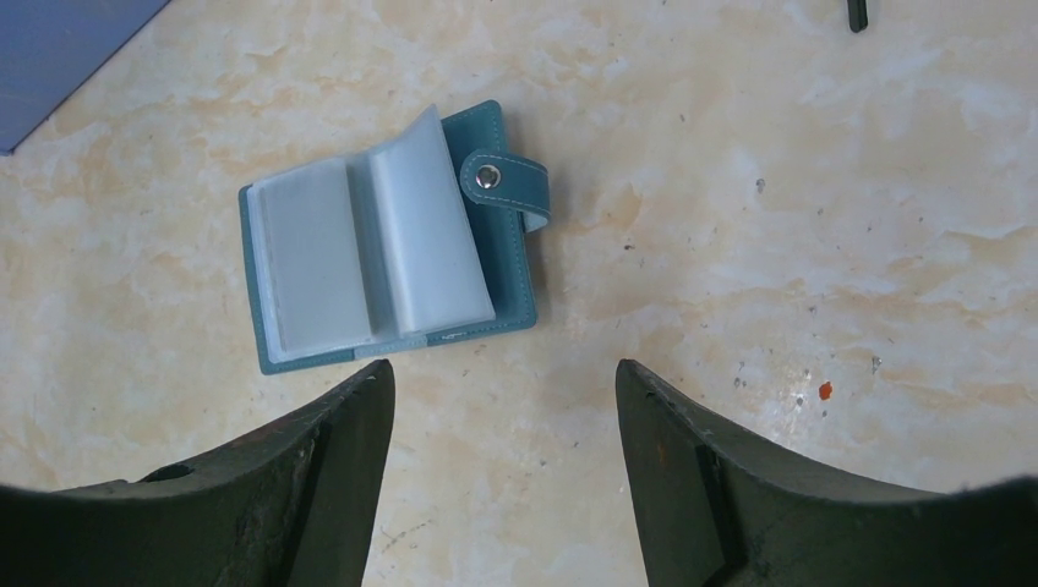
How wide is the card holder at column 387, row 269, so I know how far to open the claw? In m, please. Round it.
The card holder at column 387, row 269: about 0.10 m.
